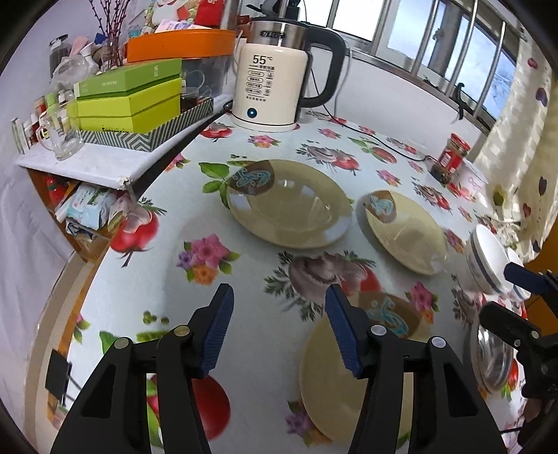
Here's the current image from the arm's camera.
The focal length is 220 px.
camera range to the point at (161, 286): 0.170 m
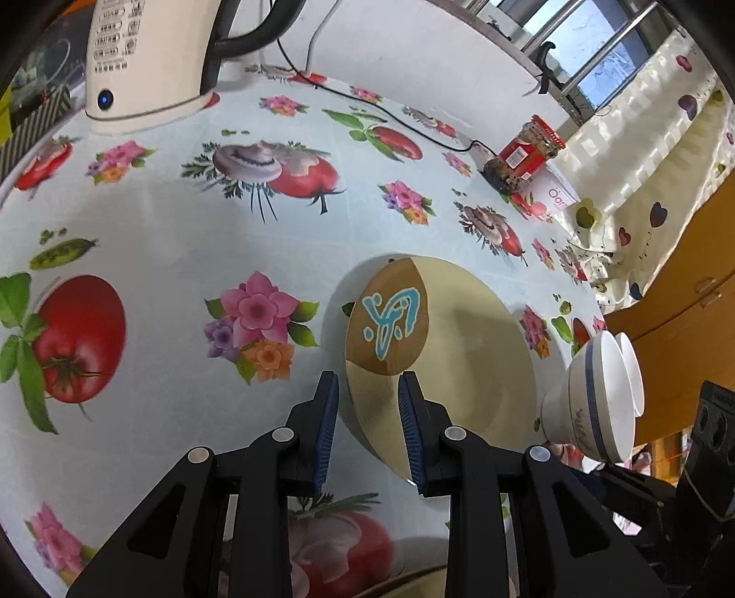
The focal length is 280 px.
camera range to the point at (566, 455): 0.192 m
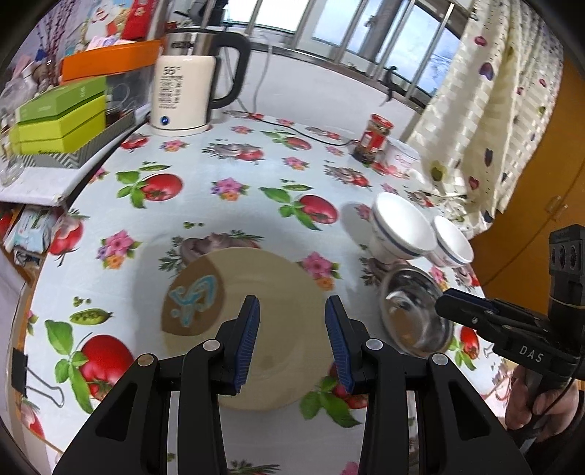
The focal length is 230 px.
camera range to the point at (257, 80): 0.534 m
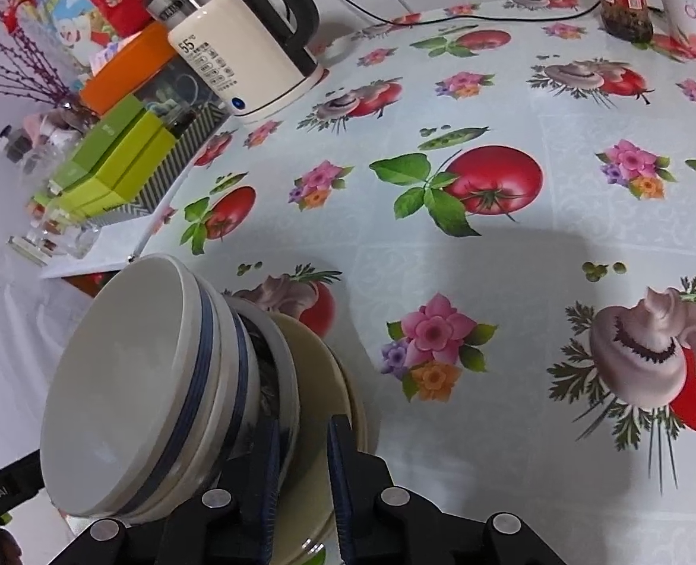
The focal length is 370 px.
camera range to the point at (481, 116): 0.259 m
